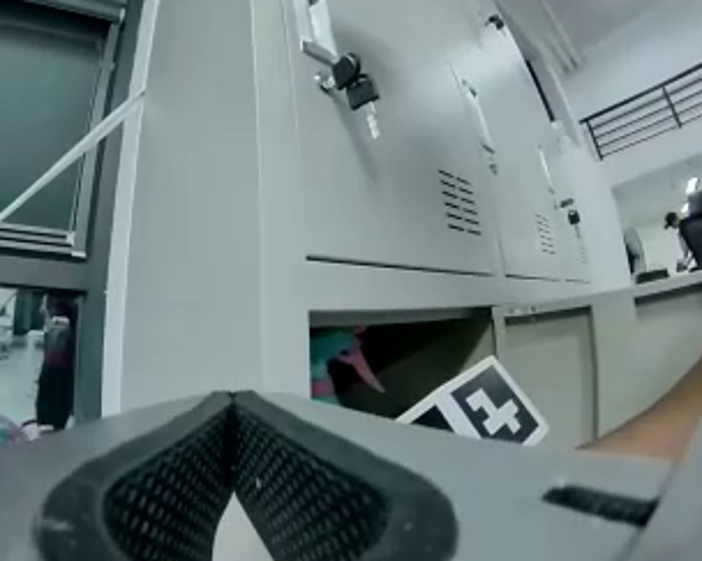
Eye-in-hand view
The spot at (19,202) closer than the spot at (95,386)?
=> yes
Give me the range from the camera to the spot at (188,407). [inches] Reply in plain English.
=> Approximately 3.7 inches.
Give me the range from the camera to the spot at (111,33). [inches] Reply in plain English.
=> It's roughly 28.7 inches from the lens.
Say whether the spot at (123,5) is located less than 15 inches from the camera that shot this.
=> no
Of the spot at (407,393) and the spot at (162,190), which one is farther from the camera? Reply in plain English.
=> It would be the spot at (407,393).
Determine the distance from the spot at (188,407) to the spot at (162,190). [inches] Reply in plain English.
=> They're about 13.3 inches apart.
